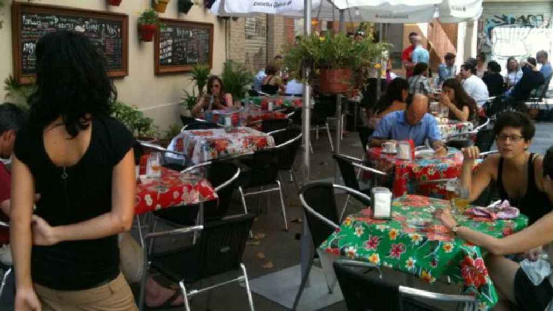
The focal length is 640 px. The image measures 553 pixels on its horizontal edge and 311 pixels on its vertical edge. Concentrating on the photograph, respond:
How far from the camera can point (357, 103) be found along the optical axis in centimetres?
1298

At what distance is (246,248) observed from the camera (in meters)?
5.68

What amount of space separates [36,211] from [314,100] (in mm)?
9338

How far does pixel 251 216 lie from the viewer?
3555mm

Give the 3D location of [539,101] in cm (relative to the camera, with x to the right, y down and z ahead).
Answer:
(651, -133, 1592)

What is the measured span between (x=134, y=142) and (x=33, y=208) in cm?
38

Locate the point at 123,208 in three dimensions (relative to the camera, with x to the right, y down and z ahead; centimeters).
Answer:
(-49, 17, 206)

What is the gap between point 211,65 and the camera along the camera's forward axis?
12227 mm

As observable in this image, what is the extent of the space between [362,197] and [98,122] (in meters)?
2.67

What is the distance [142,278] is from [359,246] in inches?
51.0

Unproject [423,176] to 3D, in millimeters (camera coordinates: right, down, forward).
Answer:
(1211, 176, 5285)

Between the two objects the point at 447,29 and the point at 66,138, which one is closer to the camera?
the point at 66,138

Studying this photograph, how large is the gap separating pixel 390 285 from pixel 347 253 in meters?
0.91

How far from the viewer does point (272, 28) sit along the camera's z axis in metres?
14.7

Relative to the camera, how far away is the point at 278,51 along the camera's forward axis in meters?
14.8

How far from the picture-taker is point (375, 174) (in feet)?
18.5

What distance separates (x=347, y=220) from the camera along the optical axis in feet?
11.6

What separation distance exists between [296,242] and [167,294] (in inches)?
74.8

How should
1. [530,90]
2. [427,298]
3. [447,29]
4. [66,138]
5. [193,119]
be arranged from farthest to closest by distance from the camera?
1. [447,29]
2. [530,90]
3. [193,119]
4. [427,298]
5. [66,138]

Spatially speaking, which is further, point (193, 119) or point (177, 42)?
point (177, 42)

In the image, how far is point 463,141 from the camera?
22.3 feet

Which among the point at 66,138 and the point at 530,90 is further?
the point at 530,90

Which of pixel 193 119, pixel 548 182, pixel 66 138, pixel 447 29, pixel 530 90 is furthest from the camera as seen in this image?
pixel 447 29
